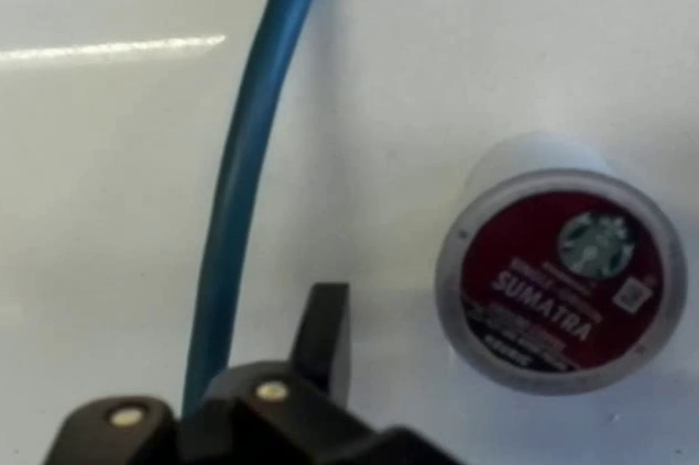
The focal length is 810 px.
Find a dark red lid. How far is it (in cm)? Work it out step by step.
Pixel: (564, 283)
Opposite edges: (436, 280), (683, 280)
Size in the image = 683 − 436 = 247 px
Actual size ≈ 4.8 cm
Depth = focal length × actual size / size in the image = 810 × 4.8 / 247 = 15.7 cm
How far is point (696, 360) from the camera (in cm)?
20.9
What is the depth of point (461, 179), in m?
0.194
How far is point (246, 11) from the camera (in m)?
0.182
